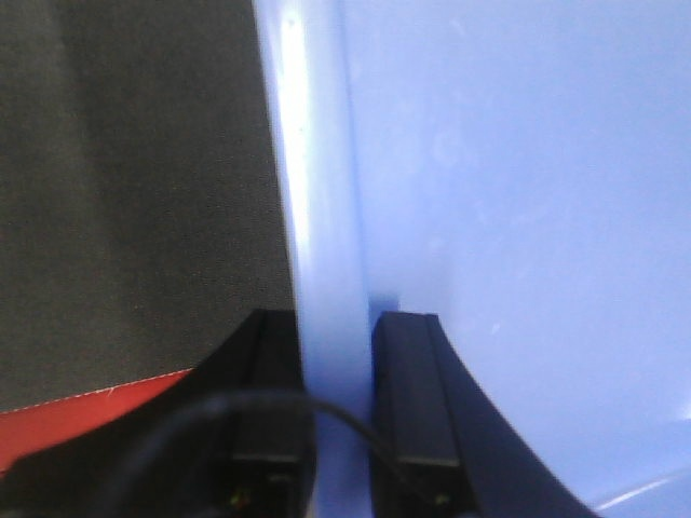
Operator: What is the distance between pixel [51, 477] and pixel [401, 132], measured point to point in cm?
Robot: About 10.4 cm.
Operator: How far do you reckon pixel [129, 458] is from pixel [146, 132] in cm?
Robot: About 26.1 cm.
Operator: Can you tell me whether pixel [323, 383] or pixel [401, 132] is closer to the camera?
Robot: Pixel [323, 383].
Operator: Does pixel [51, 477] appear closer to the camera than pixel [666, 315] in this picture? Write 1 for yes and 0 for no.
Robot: 1
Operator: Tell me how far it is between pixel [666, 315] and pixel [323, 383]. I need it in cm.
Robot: About 13.3 cm.
